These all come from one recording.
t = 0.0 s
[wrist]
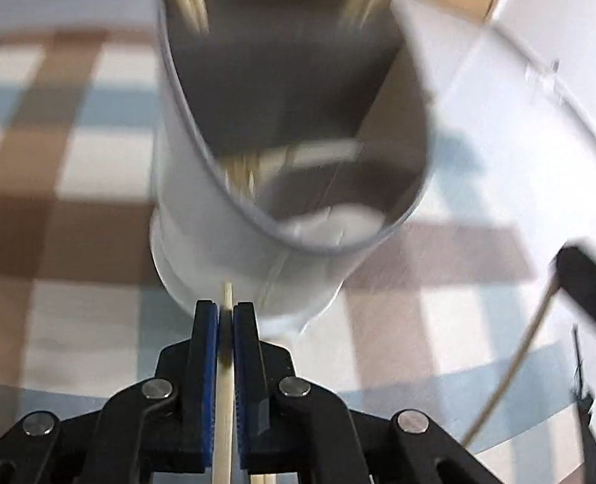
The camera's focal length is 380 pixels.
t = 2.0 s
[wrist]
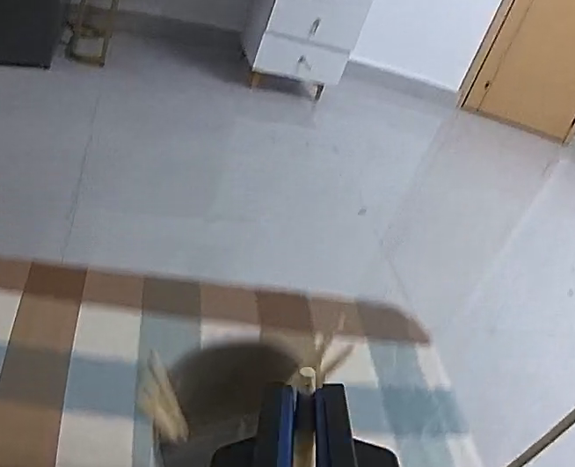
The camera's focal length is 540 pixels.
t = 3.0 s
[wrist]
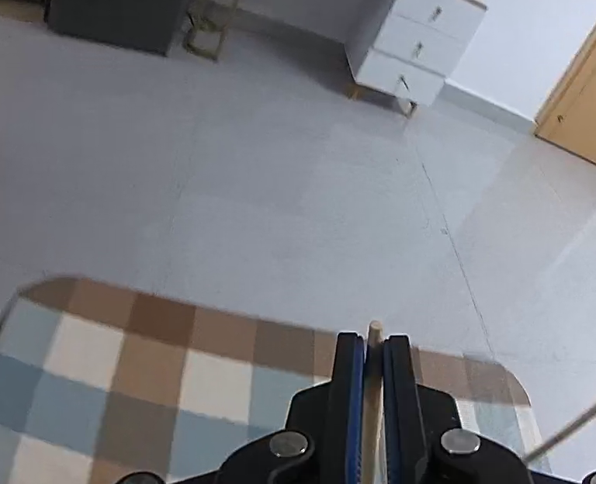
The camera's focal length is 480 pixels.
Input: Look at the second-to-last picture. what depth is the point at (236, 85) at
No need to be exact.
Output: 76 inches, roughly.
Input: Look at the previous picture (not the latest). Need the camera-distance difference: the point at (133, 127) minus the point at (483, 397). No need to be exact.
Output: 16 inches more distance.
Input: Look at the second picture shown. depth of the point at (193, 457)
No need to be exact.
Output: About 11 inches.
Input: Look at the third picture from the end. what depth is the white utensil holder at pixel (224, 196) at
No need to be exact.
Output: 5 inches.
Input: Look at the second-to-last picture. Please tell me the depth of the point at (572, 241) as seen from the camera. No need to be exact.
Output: About 75 inches.
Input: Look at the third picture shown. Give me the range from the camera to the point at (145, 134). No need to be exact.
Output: Roughly 48 inches from the viewpoint.
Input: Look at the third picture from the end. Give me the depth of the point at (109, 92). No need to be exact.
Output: 11 inches.
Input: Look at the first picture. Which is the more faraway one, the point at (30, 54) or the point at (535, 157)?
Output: The farther one is the point at (535, 157).
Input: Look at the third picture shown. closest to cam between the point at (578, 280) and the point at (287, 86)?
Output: The point at (578, 280) is closer.
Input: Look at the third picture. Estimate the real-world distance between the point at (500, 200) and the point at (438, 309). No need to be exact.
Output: It's about 30 inches.
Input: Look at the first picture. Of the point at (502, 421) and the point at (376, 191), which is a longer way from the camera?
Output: The point at (502, 421) is farther.
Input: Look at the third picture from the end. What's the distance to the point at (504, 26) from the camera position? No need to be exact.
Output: Roughly 94 inches from the viewpoint.
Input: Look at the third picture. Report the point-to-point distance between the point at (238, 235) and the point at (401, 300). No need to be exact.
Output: About 16 inches, straight-line.
